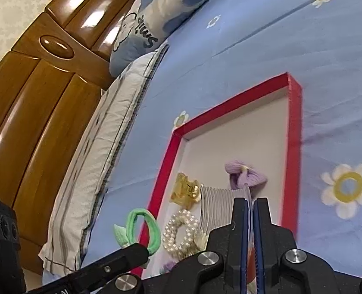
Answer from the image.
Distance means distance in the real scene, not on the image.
- Tell me how far it is between pixel x=342, y=141 and pixel x=232, y=291.
- Approximately 17.8 cm.
- If you measured straight from pixel x=41, y=4 to pixel x=52, y=127 with a ruler, what would you get?
- Approximately 70.2 cm.
- How much more remote from the camera is pixel x=52, y=127 than pixel x=340, y=57?
- Approximately 77.0 cm.
